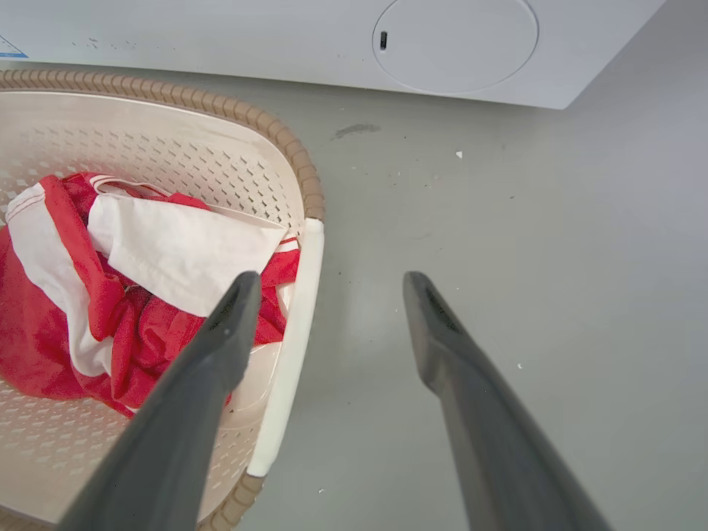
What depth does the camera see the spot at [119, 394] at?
I'd say 25.0 centimetres.
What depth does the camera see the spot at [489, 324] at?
I'd say 31.8 centimetres.
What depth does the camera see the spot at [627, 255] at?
I'd say 32.4 centimetres.
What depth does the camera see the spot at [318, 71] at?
I'd say 32.4 centimetres.
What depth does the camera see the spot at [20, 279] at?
I'd say 26.5 centimetres.
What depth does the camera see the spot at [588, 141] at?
I'd say 34.4 centimetres.
